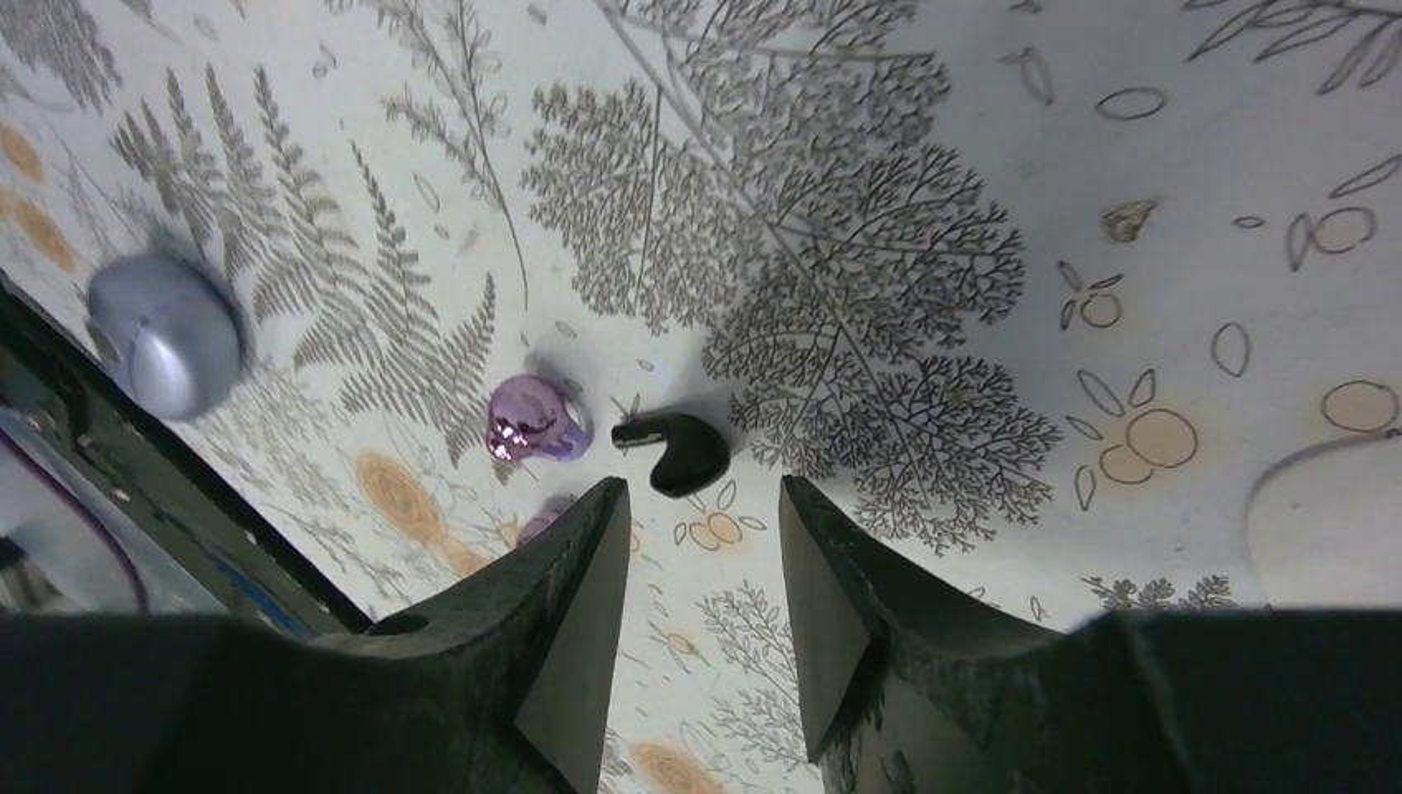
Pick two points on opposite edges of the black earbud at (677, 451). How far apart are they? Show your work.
True size ≈ 2.1 cm
Edge pixels: (645, 416), (708, 484)
Size in the image = √((708 - 645)² + (484 - 416)²) = 93 px
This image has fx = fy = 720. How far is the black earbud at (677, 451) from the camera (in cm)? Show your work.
Distance = focal length × true size / size in the image = 720 × 2.1 / 93 = 16.3 cm
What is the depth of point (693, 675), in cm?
22.3
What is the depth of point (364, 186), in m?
0.170
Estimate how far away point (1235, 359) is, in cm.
10.3
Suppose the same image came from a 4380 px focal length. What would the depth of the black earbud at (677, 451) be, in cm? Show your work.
Distance = focal length × true size / size in the image = 4380 × 2.1 / 93 = 98.9 cm
